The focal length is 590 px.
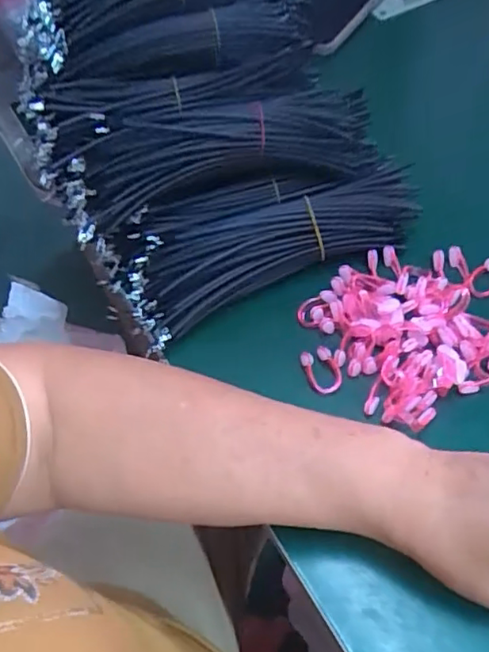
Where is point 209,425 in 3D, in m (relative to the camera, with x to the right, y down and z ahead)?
(-0.019, 0.054, 0.316)

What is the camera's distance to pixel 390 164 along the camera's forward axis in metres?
0.481

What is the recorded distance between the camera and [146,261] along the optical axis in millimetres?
444

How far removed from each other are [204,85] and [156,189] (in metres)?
0.098

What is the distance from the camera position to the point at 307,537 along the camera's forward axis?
0.357m

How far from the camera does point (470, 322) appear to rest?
1.349ft

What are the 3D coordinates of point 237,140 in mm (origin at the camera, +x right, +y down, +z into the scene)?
(-5, -130, 439)

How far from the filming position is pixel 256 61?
47.7 cm

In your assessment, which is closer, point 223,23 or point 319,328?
point 319,328

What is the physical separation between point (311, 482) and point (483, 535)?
87 millimetres

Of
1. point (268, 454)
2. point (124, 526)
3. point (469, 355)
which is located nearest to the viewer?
point (268, 454)

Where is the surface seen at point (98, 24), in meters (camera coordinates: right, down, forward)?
(-0.117, -0.239, 0.509)

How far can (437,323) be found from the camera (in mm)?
411

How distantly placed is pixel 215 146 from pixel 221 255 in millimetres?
76

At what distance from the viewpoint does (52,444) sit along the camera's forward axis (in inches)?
12.53

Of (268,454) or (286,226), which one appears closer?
(268,454)

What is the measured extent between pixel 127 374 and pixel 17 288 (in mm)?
516

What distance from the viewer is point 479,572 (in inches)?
10.78

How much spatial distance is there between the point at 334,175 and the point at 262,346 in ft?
0.461

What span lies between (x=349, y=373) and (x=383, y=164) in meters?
0.179

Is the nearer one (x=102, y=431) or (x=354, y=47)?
(x=102, y=431)

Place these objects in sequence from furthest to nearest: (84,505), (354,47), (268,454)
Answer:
(354,47), (84,505), (268,454)

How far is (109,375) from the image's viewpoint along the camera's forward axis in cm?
33.1
